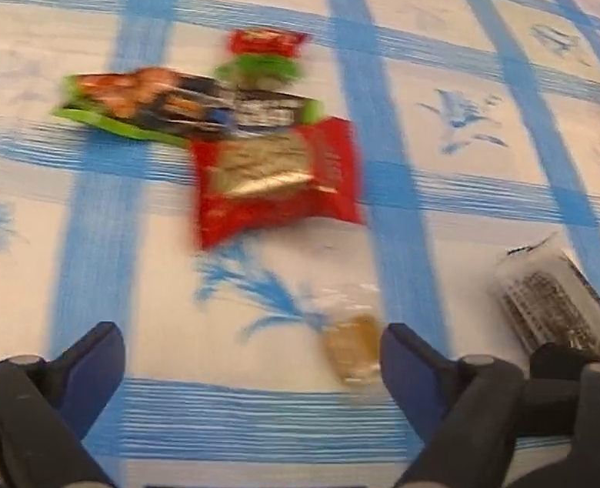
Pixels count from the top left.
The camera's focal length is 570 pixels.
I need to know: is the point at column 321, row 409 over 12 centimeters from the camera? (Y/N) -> Y
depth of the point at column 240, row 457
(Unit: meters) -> around 0.174 meters
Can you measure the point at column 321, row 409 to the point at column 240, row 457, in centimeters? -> around 3.3 centimeters
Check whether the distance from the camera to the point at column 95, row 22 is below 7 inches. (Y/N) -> N
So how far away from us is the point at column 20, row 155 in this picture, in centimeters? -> around 21.4 centimeters
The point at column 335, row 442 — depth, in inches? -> around 7.3 inches
